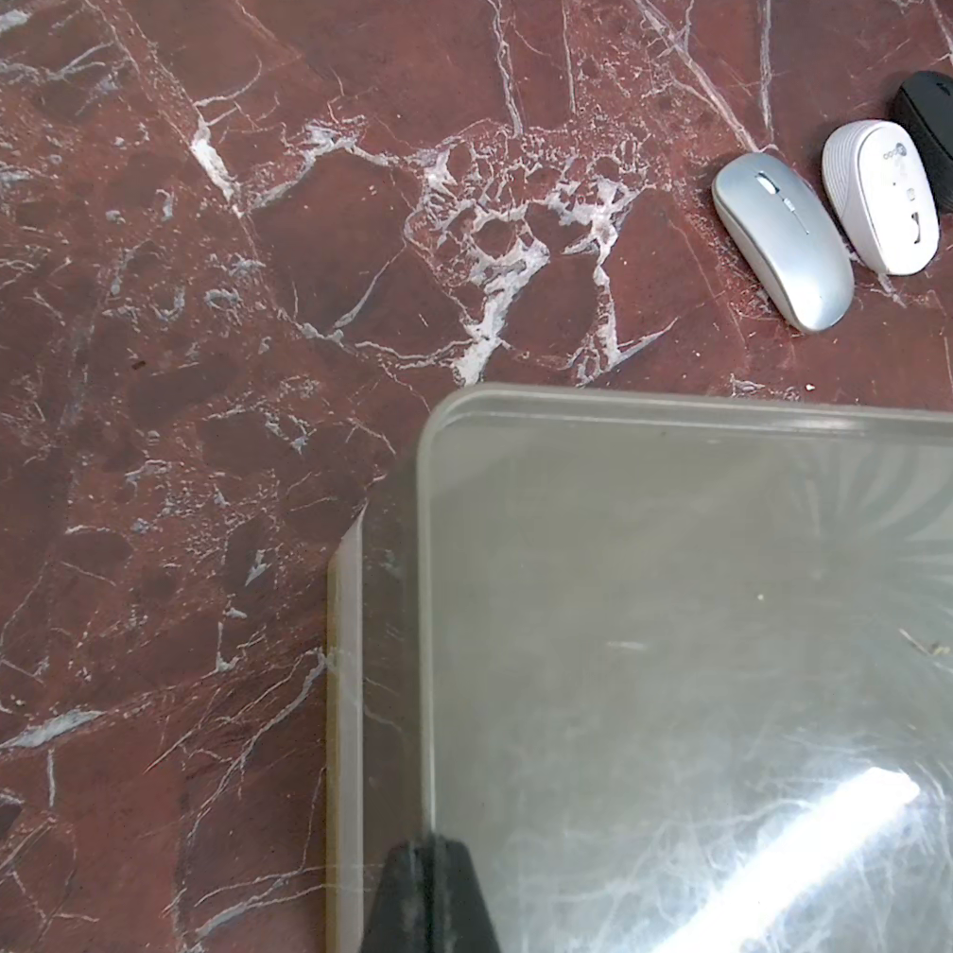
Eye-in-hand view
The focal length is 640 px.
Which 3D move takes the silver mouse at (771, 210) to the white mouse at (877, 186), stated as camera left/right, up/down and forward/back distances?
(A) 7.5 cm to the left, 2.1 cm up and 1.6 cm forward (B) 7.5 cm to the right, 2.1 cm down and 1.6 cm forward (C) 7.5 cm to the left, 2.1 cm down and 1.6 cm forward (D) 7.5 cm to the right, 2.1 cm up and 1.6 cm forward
(D) 7.5 cm to the right, 2.1 cm up and 1.6 cm forward
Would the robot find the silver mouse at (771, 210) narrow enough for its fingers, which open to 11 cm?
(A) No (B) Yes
(B) Yes
